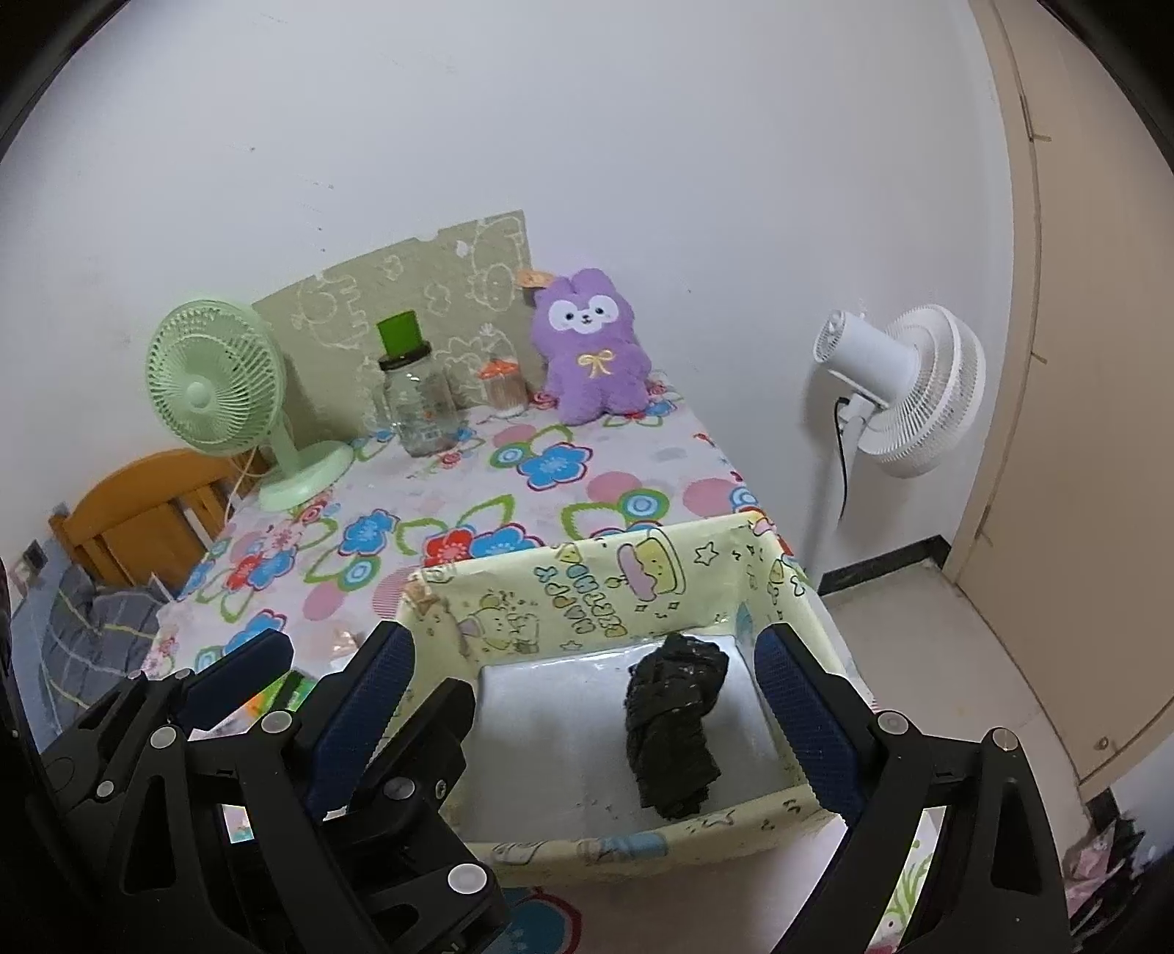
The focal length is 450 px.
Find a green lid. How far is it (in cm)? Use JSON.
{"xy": [401, 336], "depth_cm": 49.7}
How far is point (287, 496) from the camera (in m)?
0.543
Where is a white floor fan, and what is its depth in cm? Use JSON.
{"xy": [915, 376], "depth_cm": 51.4}
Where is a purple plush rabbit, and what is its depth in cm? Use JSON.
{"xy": [596, 362], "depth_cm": 54.1}
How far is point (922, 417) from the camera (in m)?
0.489
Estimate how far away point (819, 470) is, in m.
0.850
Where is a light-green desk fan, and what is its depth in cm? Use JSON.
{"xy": [213, 359], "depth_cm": 37.2}
